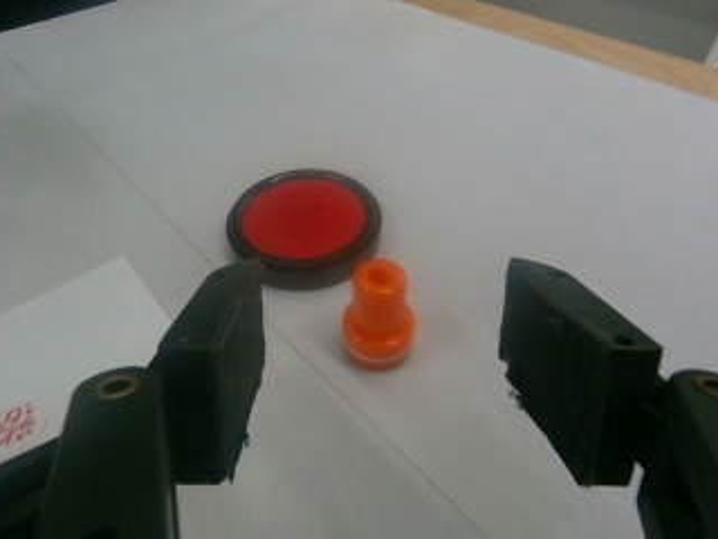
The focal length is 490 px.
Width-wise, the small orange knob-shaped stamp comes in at 24 mm.
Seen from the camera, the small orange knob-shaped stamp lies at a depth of 164 mm.
